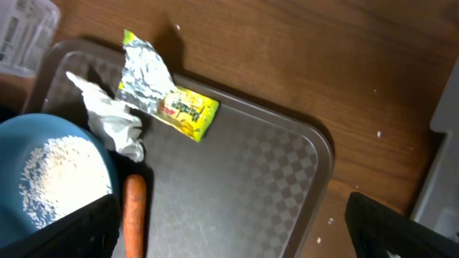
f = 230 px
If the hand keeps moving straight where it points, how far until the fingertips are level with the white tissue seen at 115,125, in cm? 19.0 cm
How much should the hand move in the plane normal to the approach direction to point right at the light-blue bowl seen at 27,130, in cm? left: 26.2 cm, then down: 5.6 cm
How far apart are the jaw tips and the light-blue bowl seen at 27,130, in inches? 13.1 in
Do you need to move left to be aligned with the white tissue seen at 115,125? yep
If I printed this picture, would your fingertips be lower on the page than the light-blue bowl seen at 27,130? yep
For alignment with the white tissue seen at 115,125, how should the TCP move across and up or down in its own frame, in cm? left: 14.0 cm, then down: 4.6 cm
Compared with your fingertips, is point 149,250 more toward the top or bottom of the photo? bottom
